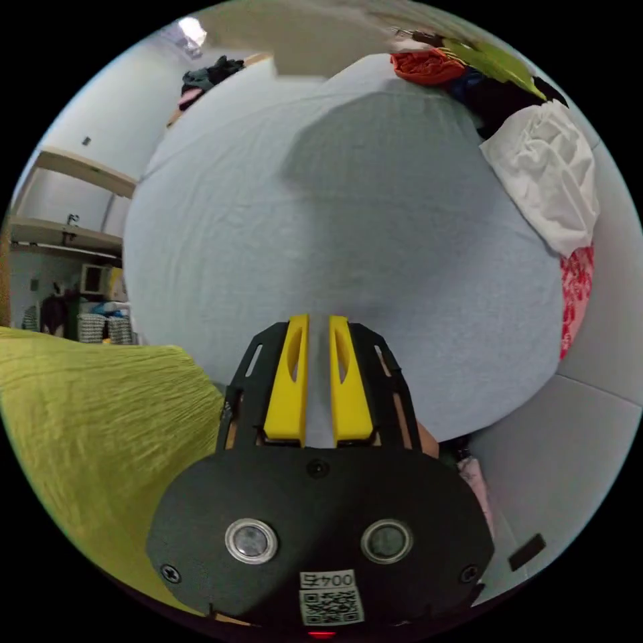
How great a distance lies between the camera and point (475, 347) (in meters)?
0.276

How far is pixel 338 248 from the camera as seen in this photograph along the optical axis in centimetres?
29.7

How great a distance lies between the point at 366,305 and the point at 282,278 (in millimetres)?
152

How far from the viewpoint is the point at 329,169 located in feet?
0.856

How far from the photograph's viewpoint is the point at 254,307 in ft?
1.083

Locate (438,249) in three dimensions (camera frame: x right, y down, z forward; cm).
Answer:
(20.1, -13.5, 27.1)

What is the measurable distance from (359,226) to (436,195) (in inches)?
6.72

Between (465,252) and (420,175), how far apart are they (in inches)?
6.71

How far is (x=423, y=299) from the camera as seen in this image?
0.284 meters

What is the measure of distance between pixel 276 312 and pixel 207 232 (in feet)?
0.770

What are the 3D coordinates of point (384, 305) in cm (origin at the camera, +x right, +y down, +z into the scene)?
(10.3, -3.6, 29.5)

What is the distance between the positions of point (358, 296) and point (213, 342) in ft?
1.001

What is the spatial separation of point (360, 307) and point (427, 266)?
0.449 ft

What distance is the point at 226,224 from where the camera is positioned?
0.317 metres

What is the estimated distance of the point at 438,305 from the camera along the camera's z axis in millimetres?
281

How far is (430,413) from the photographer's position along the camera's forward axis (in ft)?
0.995

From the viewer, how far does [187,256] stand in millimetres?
333

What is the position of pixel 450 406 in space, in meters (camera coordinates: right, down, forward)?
(0.250, 0.153, 0.295)
